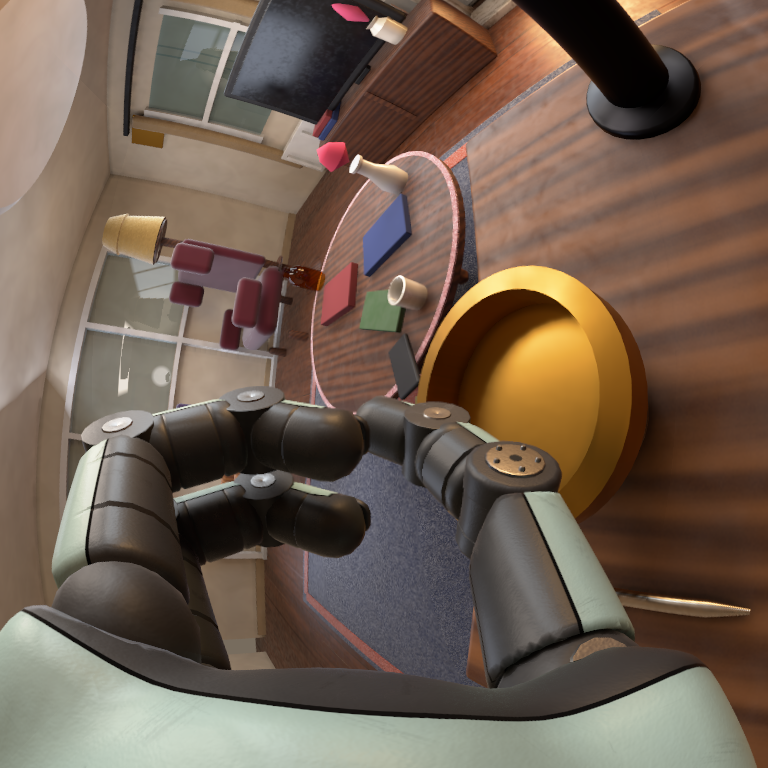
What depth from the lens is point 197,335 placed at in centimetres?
381.5

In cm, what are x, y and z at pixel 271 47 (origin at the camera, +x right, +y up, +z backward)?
(-68.2, 203.9, -152.3)

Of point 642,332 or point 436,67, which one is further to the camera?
point 436,67

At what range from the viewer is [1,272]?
5.082 feet

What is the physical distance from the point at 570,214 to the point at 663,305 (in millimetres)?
123

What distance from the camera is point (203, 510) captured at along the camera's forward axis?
0.100m

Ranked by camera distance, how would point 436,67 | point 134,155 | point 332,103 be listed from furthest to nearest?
point 134,155
point 332,103
point 436,67

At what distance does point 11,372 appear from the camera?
1981 mm

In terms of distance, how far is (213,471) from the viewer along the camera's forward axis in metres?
0.094

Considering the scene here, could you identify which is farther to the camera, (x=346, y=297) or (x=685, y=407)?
(x=346, y=297)

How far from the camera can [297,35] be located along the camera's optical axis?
145.7 centimetres

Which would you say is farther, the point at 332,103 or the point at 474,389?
the point at 332,103

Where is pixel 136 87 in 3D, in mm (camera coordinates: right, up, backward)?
(-2385, 2857, -2190)

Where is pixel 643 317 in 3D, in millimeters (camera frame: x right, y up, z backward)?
(183, 47, -215)

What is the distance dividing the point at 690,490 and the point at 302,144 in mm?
4064

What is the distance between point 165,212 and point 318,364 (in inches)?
146.45

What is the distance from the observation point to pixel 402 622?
1.564 meters

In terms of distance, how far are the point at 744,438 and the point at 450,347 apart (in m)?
0.202

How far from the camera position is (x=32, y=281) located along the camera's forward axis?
2.112 meters

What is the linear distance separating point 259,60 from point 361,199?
1351mm

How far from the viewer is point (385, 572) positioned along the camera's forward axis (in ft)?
5.748

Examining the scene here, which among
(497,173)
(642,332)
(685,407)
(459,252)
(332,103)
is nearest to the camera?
(685,407)

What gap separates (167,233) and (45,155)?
2784 millimetres
